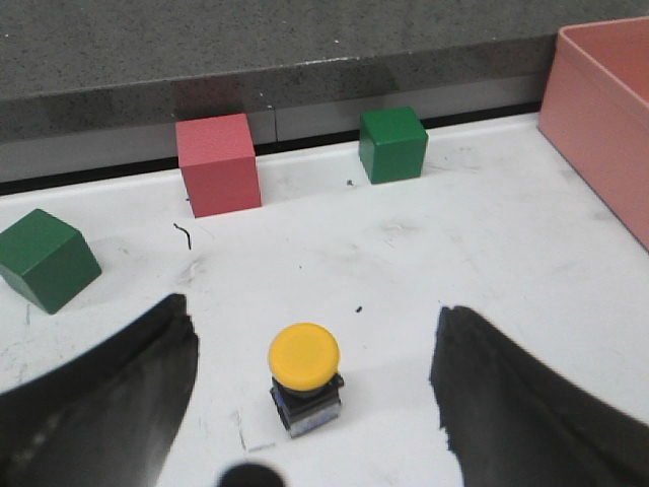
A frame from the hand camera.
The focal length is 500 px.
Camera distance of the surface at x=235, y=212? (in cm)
43.7 centimeters
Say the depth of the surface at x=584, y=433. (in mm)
66 millimeters
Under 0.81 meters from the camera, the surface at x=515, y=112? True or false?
True
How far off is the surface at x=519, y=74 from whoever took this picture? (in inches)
19.2 inches
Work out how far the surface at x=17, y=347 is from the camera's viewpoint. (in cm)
34.9 centimeters
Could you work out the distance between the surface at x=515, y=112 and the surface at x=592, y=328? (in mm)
261 millimeters
